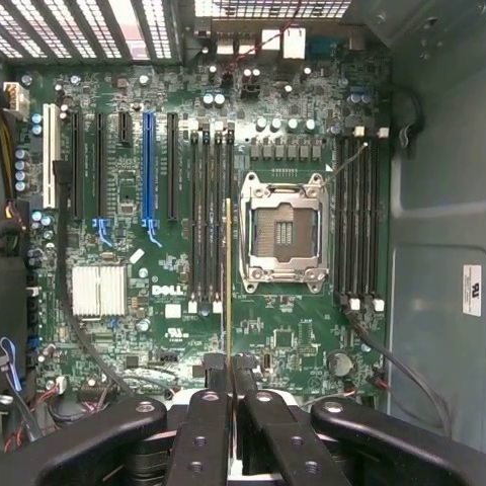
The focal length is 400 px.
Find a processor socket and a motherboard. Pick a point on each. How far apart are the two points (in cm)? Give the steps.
Processor socket: at (284, 217), depth ≈ 34.3 cm
Motherboard: at (216, 179), depth ≈ 34.2 cm
Difference in the image plane ≈ 6.6 cm
Depth difference = 34.3 - 34.2 = 0.1 cm
Total distance = √(difference in the image plane² + depth difference²) = √(6.6² + 0.1²) = 6.6 cm
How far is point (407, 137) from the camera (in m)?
0.32
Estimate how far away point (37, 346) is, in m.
0.35
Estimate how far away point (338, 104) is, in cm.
34.3
